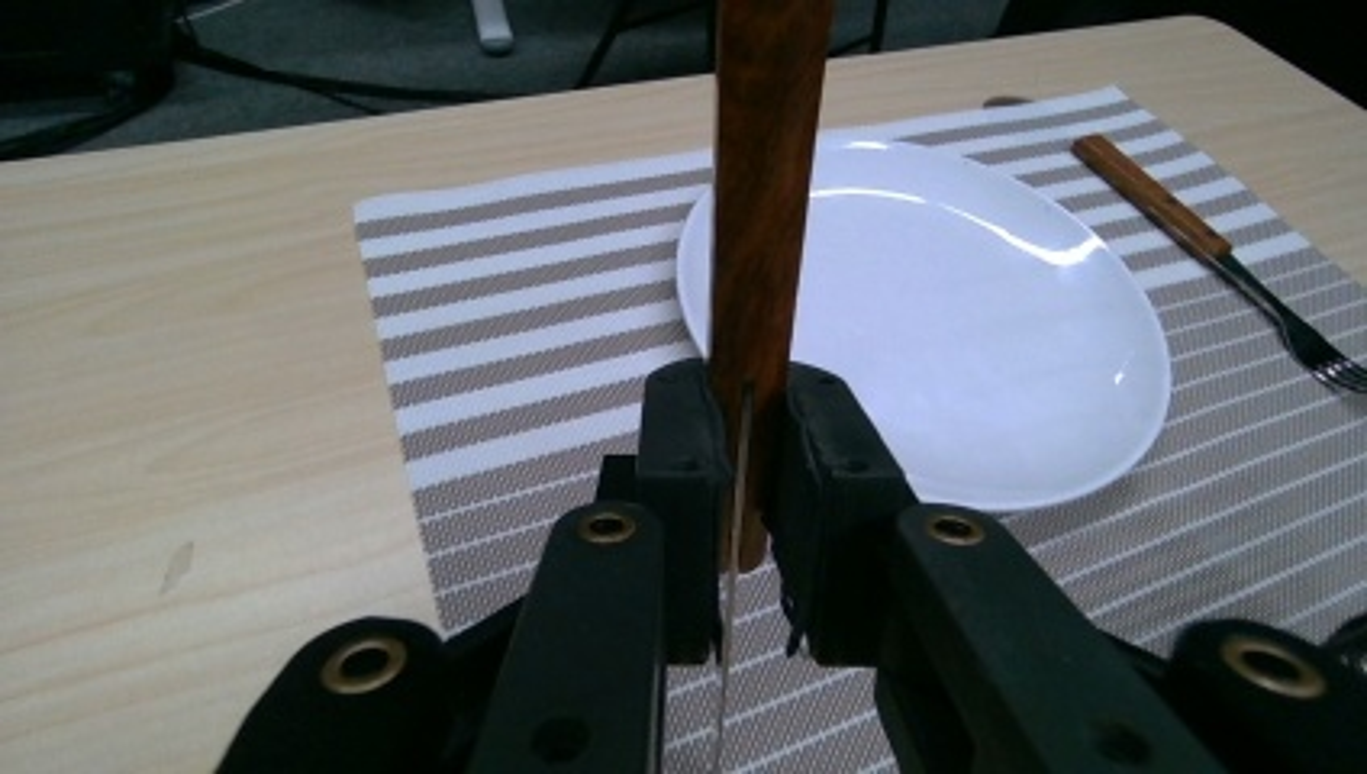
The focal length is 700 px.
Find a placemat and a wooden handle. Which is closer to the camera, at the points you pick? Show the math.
Placemat: pixel (520, 266), depth ~ 29.7 cm
Wooden handle: pixel (1104, 156), depth ~ 37.5 cm
Comparison: 29.7 < 37.5
Answer: placemat
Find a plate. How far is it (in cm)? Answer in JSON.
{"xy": [975, 314], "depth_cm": 29.9}
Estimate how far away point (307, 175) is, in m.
0.32
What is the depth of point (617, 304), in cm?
28.9
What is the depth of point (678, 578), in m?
0.08
